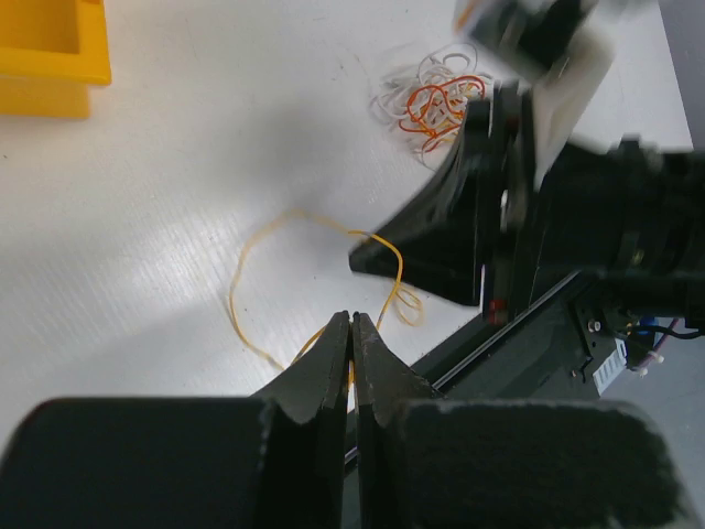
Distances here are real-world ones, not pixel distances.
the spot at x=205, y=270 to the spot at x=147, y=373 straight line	3 inches
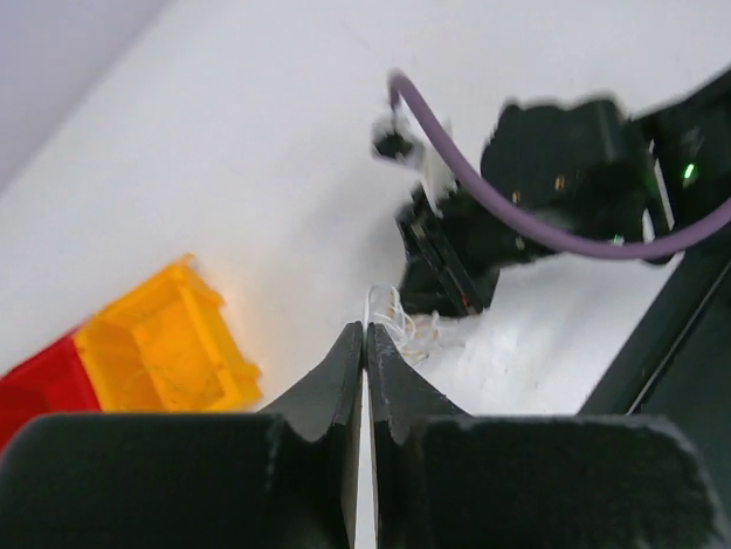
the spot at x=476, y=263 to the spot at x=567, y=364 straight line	6 inches
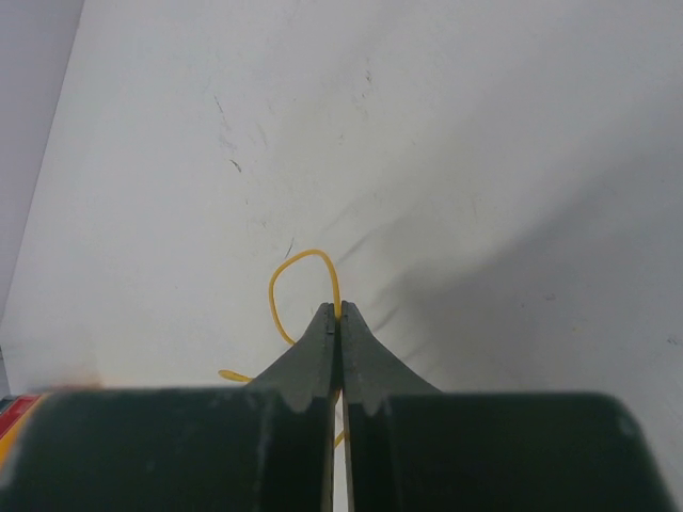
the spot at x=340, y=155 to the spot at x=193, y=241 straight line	6 inches
